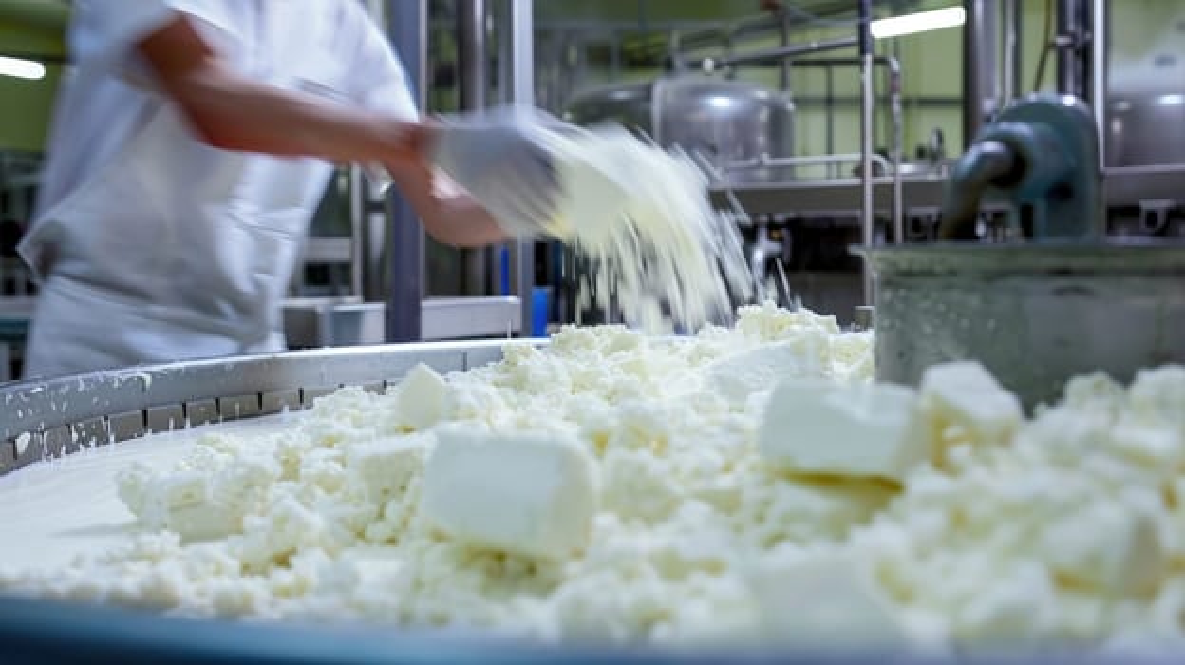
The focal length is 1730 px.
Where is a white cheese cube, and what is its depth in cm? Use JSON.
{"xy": [511, 491], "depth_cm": 117.9}
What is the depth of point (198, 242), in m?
1.621
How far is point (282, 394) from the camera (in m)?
1.566
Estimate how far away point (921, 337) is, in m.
1.263
